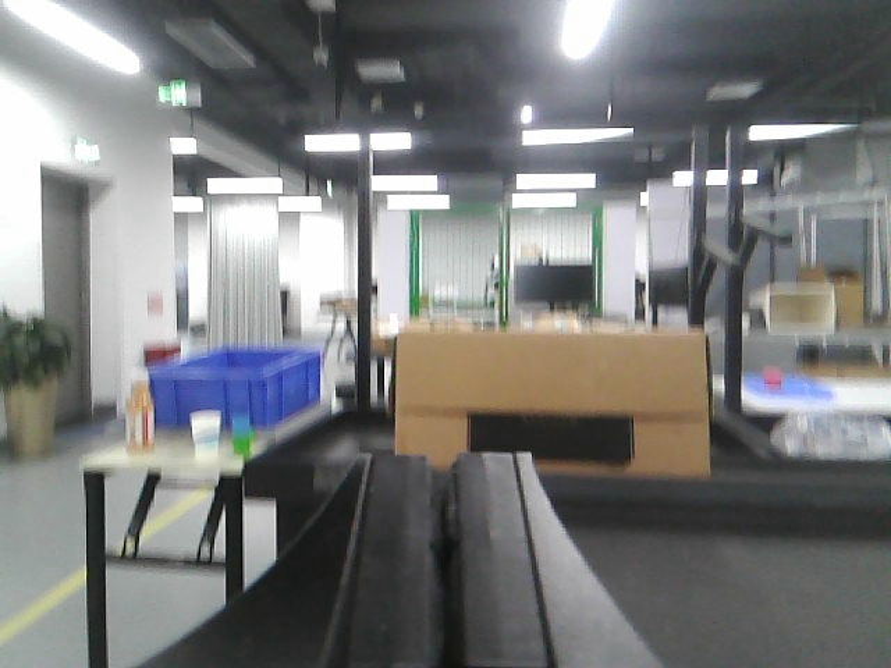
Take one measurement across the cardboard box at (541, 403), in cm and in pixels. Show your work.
True size ≈ 46.1 cm
Opposite edges: (397, 403), (707, 403)
Apparent size = 707 - 397 = 310 px
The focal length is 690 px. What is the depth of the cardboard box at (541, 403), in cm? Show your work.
Depth = focal length × true size / apparent size = 690 × 46.1 / 310 = 102.6 cm
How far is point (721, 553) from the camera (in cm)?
89.7
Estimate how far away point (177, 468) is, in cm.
150.2
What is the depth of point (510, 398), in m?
1.067
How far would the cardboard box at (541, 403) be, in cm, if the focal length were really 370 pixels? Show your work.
Depth = focal length × true size / apparent size = 370 × 46.1 / 310 = 55.0 cm
